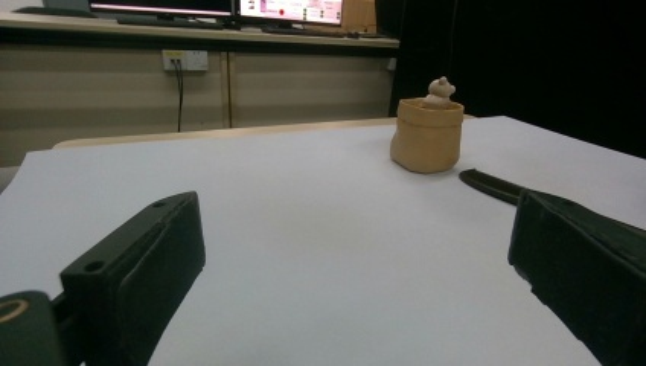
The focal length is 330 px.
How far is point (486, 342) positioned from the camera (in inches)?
7.46

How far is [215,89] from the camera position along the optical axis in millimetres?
1459

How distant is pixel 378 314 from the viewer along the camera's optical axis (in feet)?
0.663

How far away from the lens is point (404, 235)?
280 mm

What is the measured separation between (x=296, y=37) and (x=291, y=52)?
67mm

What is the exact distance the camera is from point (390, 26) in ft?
5.449

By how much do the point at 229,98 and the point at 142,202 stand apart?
1314 millimetres

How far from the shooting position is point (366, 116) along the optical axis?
1.900 m

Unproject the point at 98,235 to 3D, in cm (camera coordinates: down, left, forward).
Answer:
(3.9, 17.0, 24.8)

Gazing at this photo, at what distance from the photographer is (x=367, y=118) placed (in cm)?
190.8

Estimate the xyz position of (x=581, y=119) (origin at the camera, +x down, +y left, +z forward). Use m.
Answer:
(-0.172, -0.697, 0.887)

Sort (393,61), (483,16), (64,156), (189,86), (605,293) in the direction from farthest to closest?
(393,61), (189,86), (483,16), (64,156), (605,293)

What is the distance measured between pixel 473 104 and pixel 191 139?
1064 millimetres

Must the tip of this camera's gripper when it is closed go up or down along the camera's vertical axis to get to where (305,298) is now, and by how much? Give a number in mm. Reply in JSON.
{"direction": "down", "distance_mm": 65}

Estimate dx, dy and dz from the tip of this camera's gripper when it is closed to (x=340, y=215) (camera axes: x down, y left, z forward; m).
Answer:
(0.022, -0.006, 0.187)

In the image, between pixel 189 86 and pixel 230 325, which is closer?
pixel 230 325

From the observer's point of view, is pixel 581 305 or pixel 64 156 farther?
pixel 64 156

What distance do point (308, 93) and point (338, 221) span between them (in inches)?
58.40

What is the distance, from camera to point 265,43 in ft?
4.655

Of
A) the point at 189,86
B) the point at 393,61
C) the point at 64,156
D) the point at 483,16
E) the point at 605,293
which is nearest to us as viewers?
the point at 605,293

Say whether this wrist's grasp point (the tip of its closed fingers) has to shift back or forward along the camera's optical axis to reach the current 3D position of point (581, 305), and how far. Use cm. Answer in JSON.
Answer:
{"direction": "back", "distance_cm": 4.4}

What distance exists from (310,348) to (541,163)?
0.434 meters

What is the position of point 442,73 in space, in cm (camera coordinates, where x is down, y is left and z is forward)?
(-42.9, -46.7, 129.1)

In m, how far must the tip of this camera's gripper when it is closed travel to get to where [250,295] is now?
0.127

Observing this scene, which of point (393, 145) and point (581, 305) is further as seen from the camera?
point (393, 145)

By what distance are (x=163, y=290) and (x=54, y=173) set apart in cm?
35.0

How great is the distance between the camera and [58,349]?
0.045 m
